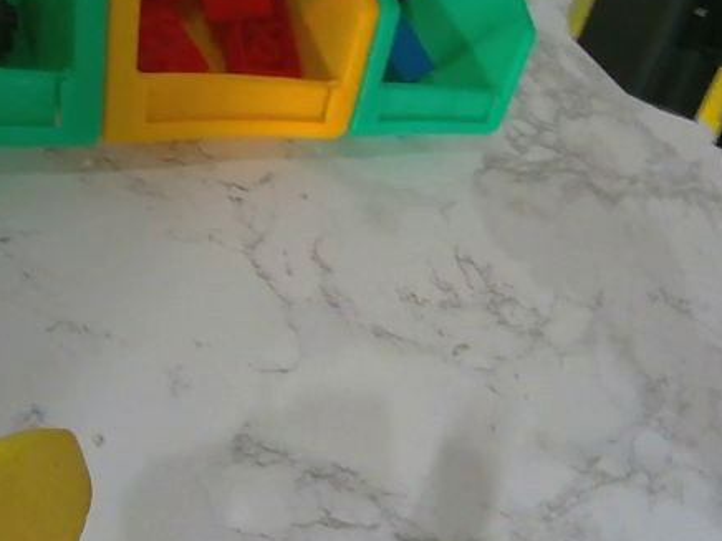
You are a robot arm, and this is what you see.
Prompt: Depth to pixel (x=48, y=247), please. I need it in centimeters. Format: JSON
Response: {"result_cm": 27.0}

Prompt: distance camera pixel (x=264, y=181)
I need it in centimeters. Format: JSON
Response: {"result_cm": 33.6}

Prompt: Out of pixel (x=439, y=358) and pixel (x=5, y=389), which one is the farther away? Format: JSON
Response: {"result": "pixel (x=439, y=358)"}

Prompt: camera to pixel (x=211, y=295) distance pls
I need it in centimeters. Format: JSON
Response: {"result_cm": 30.3}

